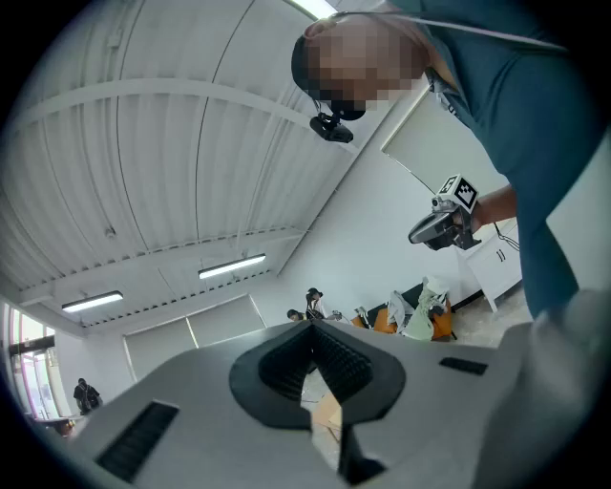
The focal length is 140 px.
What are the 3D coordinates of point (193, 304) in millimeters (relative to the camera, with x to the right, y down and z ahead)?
(-2874, 1434, 2888)

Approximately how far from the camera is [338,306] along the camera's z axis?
120.14 inches

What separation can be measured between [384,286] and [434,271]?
0.845 meters

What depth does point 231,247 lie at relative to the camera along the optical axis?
85.16 inches

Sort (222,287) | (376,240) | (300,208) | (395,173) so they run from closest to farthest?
1. (395,173)
2. (376,240)
3. (300,208)
4. (222,287)

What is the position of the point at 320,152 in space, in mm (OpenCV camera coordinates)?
(168, -1369, 1863)

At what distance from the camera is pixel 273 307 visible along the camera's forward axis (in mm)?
4005

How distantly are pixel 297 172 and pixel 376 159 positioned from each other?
127.4 centimetres

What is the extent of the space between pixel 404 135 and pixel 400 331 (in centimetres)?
281.9

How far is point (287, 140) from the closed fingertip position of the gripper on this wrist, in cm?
189.4

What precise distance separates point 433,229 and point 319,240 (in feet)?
9.434

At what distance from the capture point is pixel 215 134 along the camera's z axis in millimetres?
976

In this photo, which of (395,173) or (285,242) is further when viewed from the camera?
(285,242)

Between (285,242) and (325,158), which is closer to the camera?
(325,158)

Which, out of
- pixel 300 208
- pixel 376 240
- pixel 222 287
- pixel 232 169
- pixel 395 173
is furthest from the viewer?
pixel 222 287

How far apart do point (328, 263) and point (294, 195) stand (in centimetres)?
156.5

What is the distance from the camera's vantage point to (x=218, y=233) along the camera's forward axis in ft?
6.539

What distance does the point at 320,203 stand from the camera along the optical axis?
269.6 centimetres

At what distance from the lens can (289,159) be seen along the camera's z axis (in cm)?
171.3

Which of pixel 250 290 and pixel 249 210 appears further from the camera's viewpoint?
pixel 250 290

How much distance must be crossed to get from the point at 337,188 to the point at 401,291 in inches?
83.54

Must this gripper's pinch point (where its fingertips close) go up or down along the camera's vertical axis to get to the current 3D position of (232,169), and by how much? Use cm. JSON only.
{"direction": "up", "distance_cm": 91.0}

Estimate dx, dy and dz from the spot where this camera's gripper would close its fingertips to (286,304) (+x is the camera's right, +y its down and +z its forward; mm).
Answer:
(-680, 1724, 4140)

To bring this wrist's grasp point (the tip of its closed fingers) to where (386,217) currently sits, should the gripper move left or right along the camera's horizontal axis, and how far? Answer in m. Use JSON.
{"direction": "right", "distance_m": 1.192}

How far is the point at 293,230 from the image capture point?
3.116 meters

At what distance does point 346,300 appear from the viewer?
2.877 metres

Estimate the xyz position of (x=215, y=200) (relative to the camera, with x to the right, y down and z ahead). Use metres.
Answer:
(-1.143, -0.573, 1.541)
